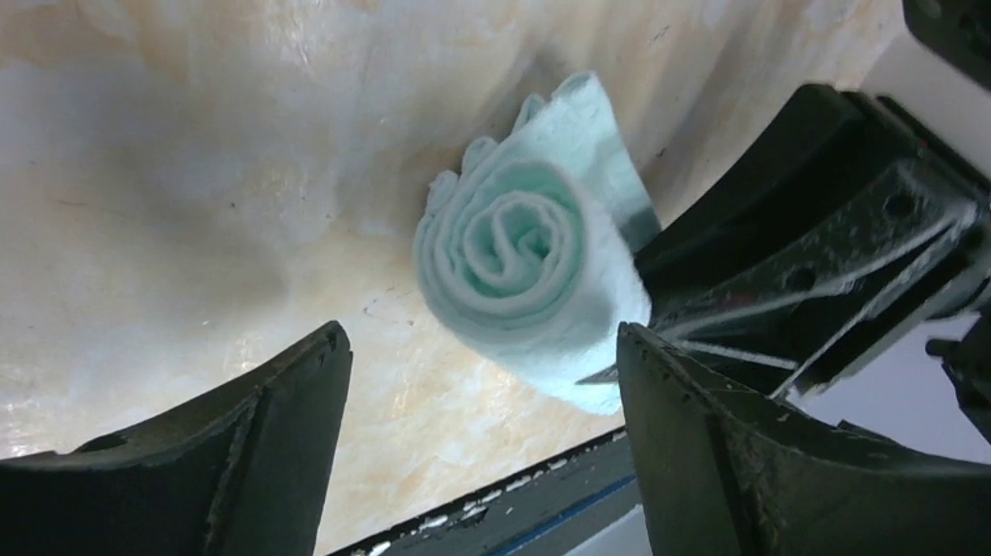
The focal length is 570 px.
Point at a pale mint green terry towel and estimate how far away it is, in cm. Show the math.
Position in the image: (536, 224)
Edge pixels: (502, 364), (597, 80)
Apparent size = sqrt((597 - 502)^2 + (364 - 80)^2) = 299 px
Real size ≈ 9.0 cm
Depth = focal length * real size / apparent size = 570 * 9.0 / 299 = 17.2 cm
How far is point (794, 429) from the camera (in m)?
0.08
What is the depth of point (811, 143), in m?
0.18
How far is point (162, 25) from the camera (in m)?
0.11
